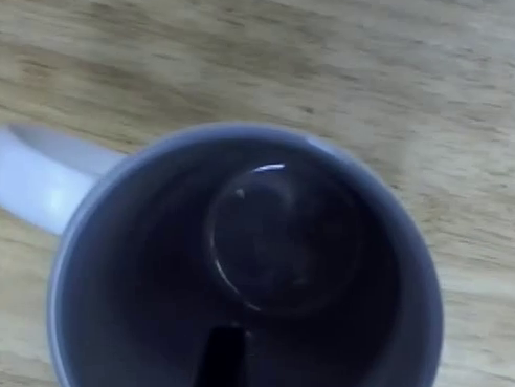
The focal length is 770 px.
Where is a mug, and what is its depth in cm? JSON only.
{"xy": [238, 228], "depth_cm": 27.6}
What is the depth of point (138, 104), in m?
0.28
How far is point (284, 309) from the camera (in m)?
0.28
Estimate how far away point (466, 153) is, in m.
0.28
